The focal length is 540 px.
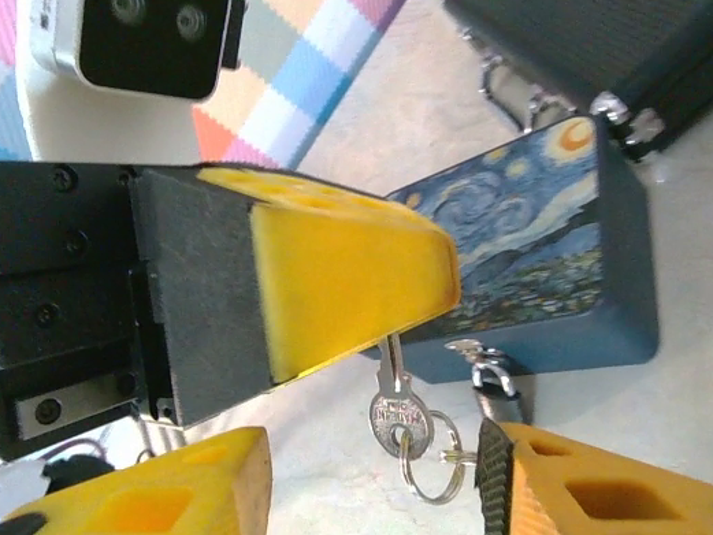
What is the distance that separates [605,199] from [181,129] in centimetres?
20.8

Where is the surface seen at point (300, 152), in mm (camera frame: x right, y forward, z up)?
(-87, 831, 178)

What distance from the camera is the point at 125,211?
13.2 cm

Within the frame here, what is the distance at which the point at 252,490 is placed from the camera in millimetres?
82

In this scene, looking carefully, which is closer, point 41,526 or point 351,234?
point 41,526

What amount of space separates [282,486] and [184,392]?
38.0cm

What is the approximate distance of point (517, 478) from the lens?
0.072m

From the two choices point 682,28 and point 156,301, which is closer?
point 156,301

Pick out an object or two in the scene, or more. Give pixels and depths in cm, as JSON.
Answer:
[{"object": "key", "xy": [394, 404], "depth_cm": 11.9}, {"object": "black case", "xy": [649, 18], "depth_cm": 31.2}, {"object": "starry-night box", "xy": [550, 237], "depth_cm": 28.0}]

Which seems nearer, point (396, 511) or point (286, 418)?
point (396, 511)

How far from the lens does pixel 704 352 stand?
0.888ft

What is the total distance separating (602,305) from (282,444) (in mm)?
334

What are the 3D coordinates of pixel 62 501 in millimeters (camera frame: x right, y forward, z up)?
(-36, 68, -29)

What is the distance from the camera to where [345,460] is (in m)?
0.423

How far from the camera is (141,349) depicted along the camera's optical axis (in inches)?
5.36

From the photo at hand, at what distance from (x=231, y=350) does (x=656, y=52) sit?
30.5 centimetres

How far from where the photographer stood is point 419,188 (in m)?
0.384

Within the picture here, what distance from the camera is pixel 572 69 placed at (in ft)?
1.119
